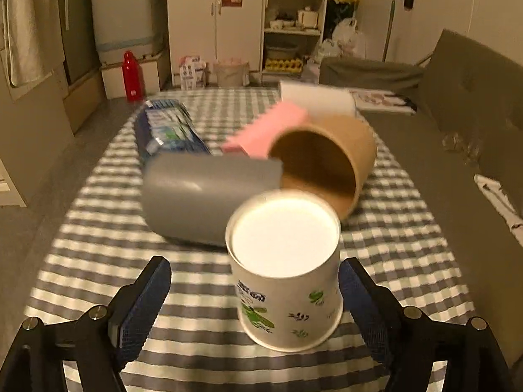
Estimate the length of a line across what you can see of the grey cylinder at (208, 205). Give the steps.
Real size ≈ 6.4 cm
Edge pixels: (205, 243), (214, 156)
Size in pixels = √((214 - 205)² + (243 - 156)²) = 87 px
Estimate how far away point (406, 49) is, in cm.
120.6
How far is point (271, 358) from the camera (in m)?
0.142
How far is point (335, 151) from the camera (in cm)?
26.7
